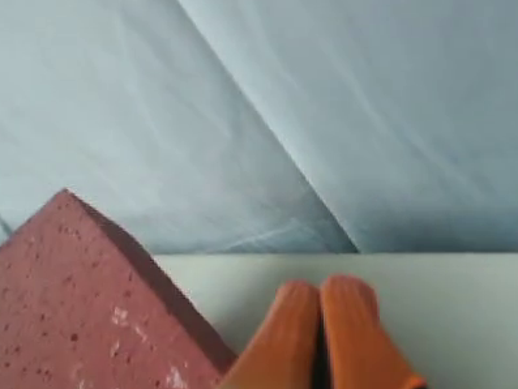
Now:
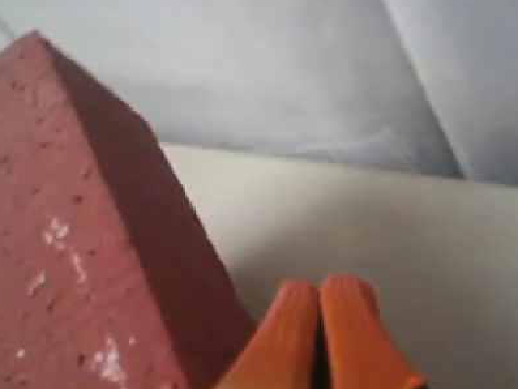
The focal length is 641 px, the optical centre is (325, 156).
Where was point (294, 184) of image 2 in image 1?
[232, 272]
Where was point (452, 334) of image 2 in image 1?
hidden
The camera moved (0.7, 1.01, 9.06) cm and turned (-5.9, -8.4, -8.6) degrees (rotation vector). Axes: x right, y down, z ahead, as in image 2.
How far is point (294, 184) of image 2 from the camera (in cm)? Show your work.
Same point in image 1: (232, 272)
Lens distortion: small
Corrected for the turn = (232, 272) rotated by (5.9, 8.4, 8.6) degrees = (316, 196)
Shift in x = 316 - 294 = 22 px
Pixels from centre = 316 - 325 = -9 px
Depth = (focal length * move right - pixels from centre * move ahead) / shift = (641 * 0.7 - (-9) * 9.06) / 22 = (448.7 - (-81.54)) / 22 = 530.24 / 22 = 24.1 cm
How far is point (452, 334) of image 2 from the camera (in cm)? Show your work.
Same point in image 1: hidden, so can't triangulate
Depth by eye ≈ 19.2 cm
